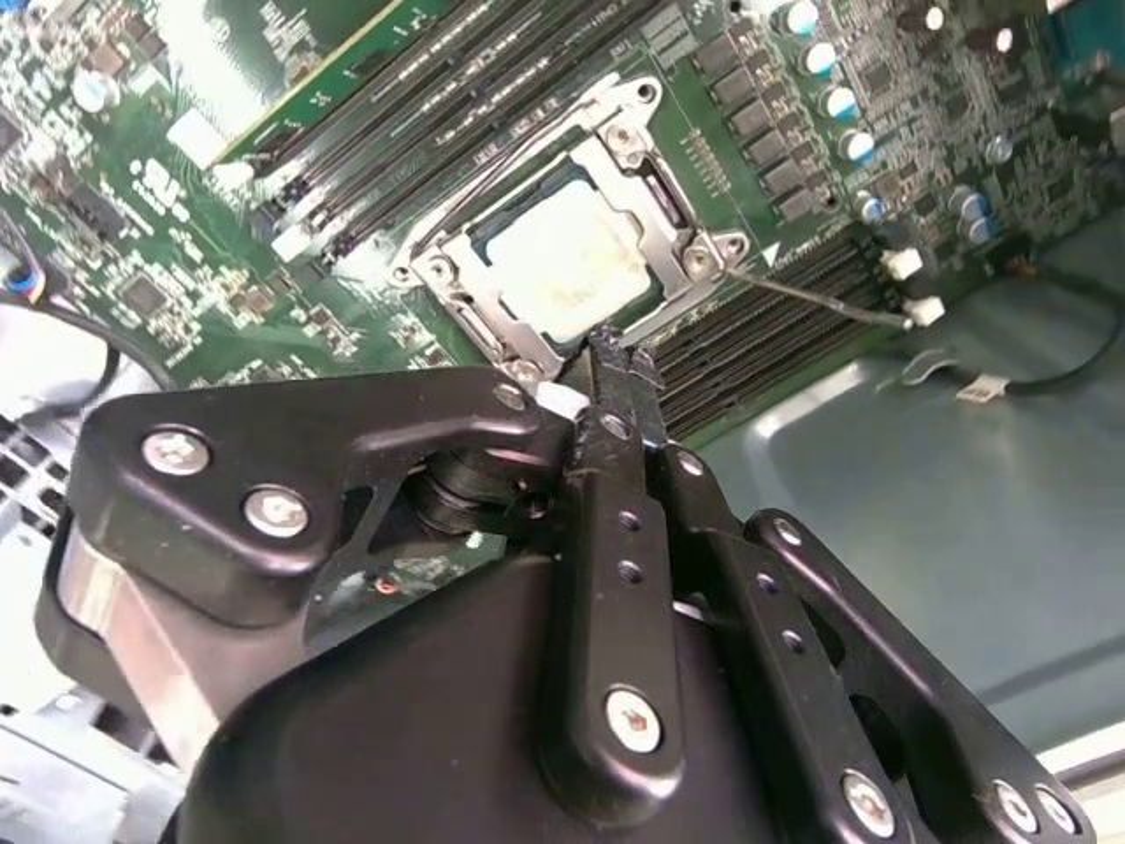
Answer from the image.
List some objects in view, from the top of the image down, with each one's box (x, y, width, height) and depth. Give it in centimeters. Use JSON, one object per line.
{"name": "green computer motherboard", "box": [0, 0, 1121, 438], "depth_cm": 21.3}
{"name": "black cable", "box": [933, 266, 192, 131], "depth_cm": 20.4}
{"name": "black cable", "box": [0, 294, 176, 128], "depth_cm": 23.2}

